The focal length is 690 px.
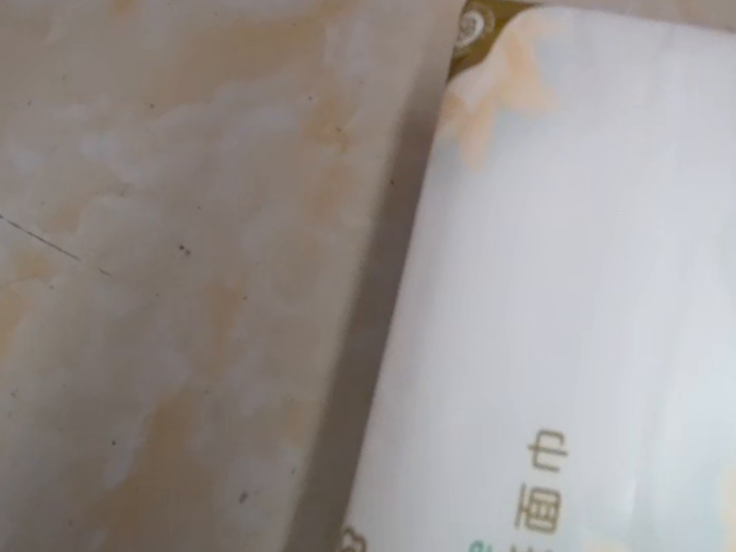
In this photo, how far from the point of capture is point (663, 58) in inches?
4.85

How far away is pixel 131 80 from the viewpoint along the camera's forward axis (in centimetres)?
21.4

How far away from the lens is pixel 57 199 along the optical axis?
0.205 m

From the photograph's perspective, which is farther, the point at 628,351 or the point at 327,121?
the point at 327,121

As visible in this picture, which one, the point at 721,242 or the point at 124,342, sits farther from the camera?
the point at 124,342

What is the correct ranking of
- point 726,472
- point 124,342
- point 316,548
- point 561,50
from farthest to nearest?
point 124,342
point 316,548
point 561,50
point 726,472

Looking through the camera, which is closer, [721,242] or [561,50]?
[721,242]

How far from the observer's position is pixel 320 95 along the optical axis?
0.201 metres

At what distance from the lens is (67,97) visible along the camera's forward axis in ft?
0.708

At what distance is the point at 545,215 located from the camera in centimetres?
11.5

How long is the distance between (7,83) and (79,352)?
0.260ft

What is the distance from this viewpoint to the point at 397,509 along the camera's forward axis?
10.4cm

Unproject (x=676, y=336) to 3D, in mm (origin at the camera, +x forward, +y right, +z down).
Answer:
(102, 49, 9)

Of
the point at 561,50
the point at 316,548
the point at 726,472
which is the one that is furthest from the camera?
the point at 316,548

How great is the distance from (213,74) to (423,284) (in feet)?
0.383

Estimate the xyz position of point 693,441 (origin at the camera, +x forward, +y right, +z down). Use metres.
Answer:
(0.095, 0.049, 0.023)

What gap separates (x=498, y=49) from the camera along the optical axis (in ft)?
0.434

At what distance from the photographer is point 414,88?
0.643 feet

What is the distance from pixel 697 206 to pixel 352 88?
0.370ft

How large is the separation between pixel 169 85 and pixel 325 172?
5.2cm

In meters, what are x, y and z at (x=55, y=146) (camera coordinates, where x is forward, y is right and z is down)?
(0.211, -0.080, -0.031)

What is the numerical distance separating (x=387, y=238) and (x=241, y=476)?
6.4 cm

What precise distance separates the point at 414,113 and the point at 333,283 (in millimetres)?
50
